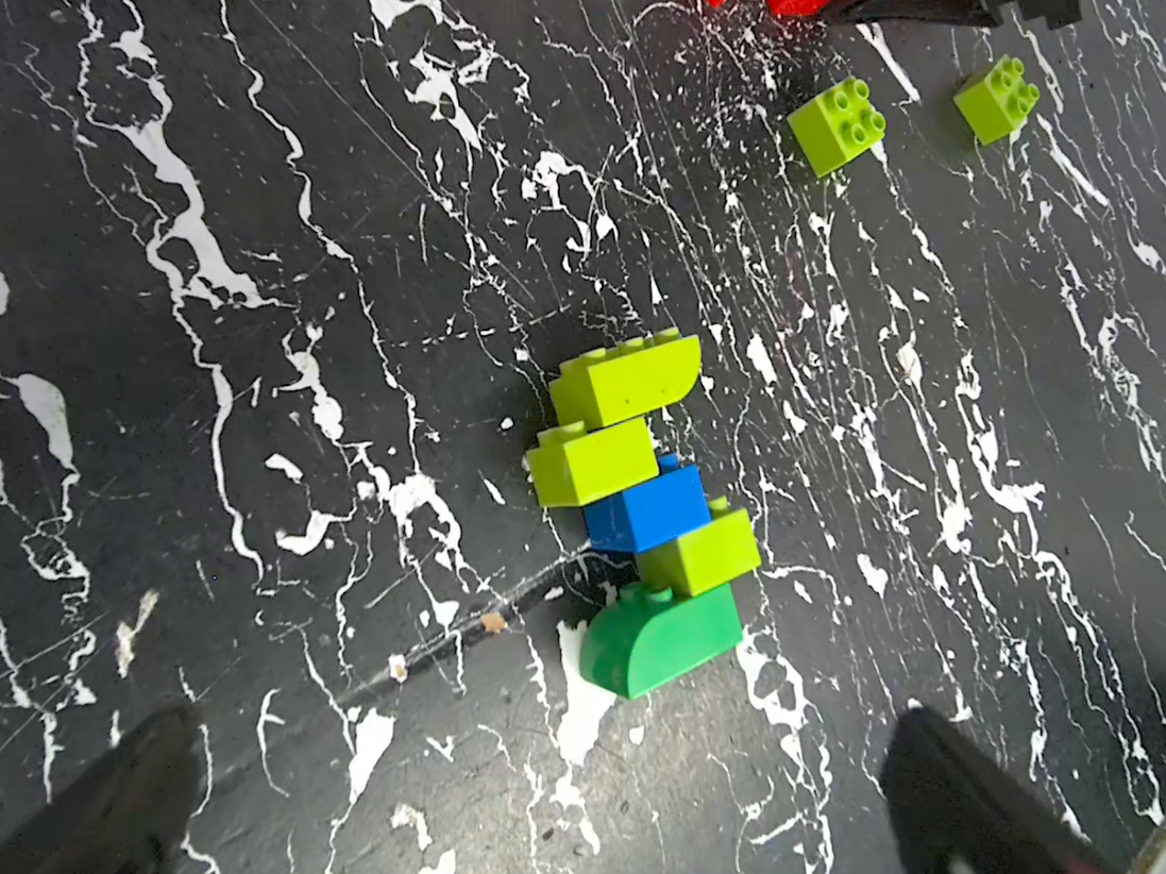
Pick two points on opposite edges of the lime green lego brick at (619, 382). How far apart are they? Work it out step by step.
Physical span: about 5.3 cm
Edge pixels: (553, 402), (701, 358)
Span in the image = sqrt((701 - 553)^2 + (402 - 358)^2) = 154 px
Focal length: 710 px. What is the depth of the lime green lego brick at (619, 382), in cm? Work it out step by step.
Depth = focal length * physical span / span in the image = 710 * 5.3 / 154 = 24.4 cm
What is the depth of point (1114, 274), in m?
0.429
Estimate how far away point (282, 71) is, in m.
0.238
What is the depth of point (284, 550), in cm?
21.2
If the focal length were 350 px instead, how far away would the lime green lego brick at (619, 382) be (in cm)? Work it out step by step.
Depth = focal length * physical span / span in the image = 350 * 5.3 / 154 = 12.0 cm
